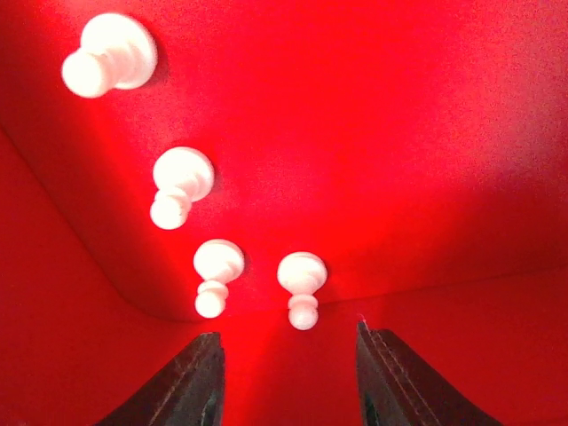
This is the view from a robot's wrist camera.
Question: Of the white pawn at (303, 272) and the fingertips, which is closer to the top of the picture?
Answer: The white pawn at (303, 272) is nearer the top of the picture than the fingertips.

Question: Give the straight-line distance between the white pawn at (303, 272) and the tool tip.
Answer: It's 3.1 centimetres.

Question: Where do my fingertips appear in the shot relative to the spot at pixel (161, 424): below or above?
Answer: In the shot, the fingertips are above the spot at pixel (161, 424).

